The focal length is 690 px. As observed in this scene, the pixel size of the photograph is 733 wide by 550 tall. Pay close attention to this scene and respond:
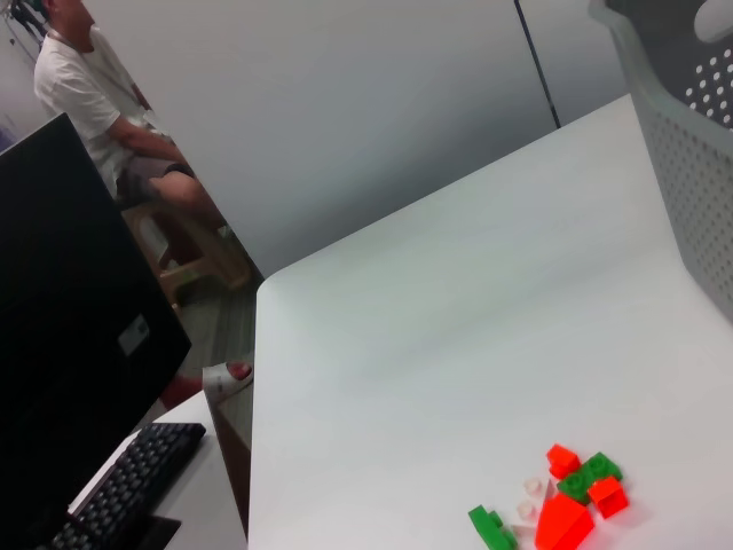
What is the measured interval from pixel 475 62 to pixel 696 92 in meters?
0.328

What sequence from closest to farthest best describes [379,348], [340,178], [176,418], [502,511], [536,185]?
[502,511] < [379,348] < [536,185] < [340,178] < [176,418]

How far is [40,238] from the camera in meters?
0.761

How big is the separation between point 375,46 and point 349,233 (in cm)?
21.2

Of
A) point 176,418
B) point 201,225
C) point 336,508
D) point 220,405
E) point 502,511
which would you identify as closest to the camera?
point 502,511

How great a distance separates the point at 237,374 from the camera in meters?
2.034

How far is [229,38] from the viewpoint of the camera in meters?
0.701

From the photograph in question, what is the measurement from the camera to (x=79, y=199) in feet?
2.666

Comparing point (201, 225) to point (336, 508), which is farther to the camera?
point (201, 225)

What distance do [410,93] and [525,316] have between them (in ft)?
1.105

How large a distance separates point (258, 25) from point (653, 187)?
16.03 inches

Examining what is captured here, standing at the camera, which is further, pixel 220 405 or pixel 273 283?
pixel 220 405

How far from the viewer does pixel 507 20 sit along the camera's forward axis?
0.726m

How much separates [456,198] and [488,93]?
0.441 feet

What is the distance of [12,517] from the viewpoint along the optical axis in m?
0.727

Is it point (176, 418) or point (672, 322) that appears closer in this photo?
point (672, 322)

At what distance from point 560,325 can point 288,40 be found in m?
0.413

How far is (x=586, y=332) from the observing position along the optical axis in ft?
1.564

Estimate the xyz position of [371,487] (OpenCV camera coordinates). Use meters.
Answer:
(-0.001, 0.136, 0.455)

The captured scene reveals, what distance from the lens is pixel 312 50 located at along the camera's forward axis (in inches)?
28.28

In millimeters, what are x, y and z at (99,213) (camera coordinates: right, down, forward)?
(-330, -79, 839)

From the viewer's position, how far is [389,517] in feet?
1.407

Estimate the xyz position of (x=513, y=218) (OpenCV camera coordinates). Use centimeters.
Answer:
(12.8, -5.6, 63.8)
